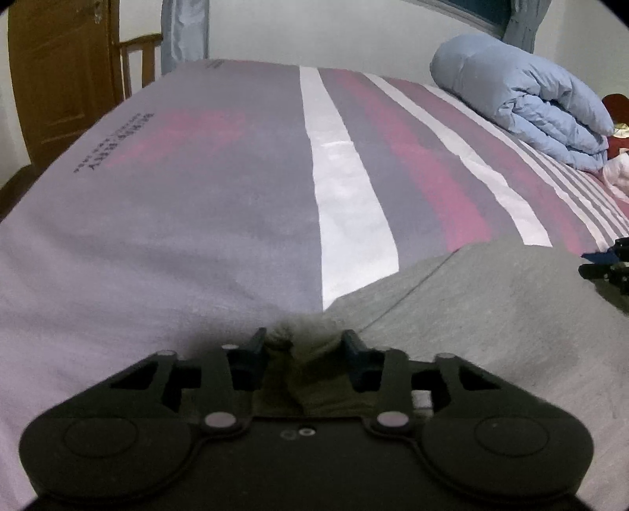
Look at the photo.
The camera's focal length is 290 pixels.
Compare the depth of pixel (374, 363) and pixel (416, 311); which is closer to the camera?
=> Pixel (374, 363)
What is the depth separation between pixel (481, 263) and pixel (447, 70), the farther of the two? Use cm.
=> Roughly 52.0 cm
Pixel (447, 70) from pixel (102, 233), distance? Use cm.
=> Roughly 101.3 cm
Which one is closer up, pixel (102, 233) or pixel (132, 120)?
=> Pixel (102, 233)
